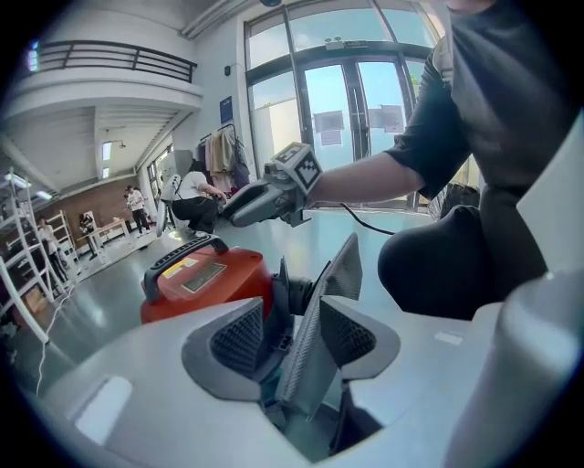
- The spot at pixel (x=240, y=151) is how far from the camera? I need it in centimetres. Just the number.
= 165.1
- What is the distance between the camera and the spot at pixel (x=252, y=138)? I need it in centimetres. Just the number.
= 193.5
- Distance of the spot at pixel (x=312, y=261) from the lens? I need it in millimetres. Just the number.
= 945
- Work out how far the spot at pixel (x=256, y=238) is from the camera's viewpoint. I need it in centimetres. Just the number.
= 136.7
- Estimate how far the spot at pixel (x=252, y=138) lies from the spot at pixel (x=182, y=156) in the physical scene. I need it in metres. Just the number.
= 1.498
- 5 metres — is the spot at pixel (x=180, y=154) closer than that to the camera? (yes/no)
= yes
